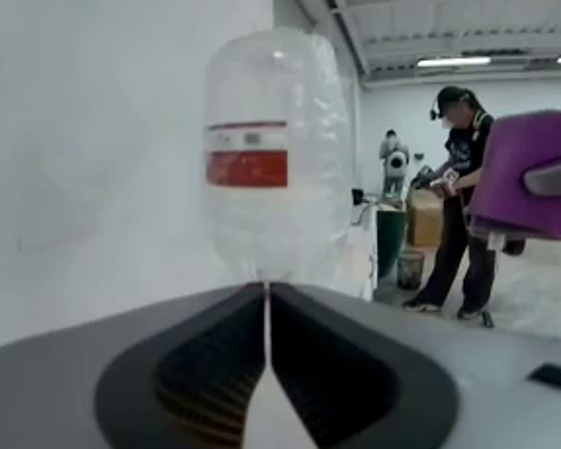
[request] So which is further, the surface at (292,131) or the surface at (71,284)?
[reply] the surface at (71,284)
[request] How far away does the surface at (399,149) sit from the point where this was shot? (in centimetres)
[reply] ~426.3 cm
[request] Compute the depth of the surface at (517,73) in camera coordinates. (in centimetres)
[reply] ~377.7 cm
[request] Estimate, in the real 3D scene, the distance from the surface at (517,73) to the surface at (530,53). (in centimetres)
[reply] ~44.1 cm
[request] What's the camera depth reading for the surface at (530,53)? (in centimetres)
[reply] ~335.9 cm
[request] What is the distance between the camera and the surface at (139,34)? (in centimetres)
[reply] ~59.5 cm
